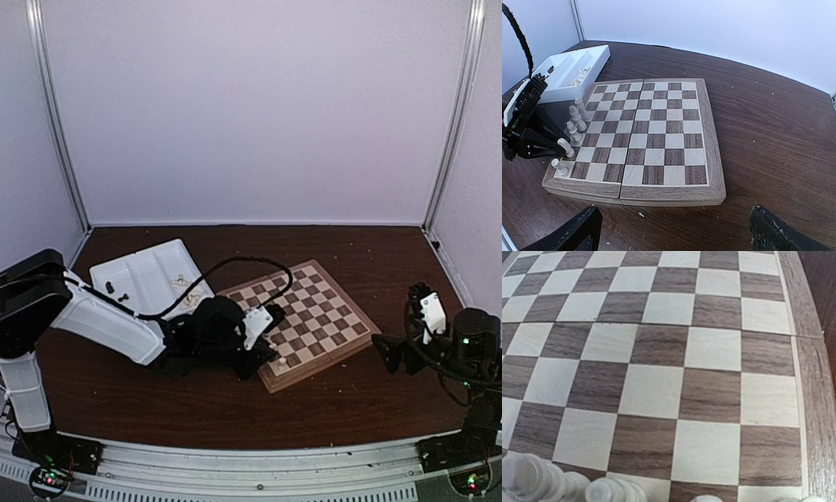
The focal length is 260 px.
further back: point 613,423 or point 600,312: point 600,312
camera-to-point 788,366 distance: 0.136 metres
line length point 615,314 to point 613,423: 0.073 metres
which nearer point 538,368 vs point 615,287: point 538,368
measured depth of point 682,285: 0.174 metres
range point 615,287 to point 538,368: 0.077 metres
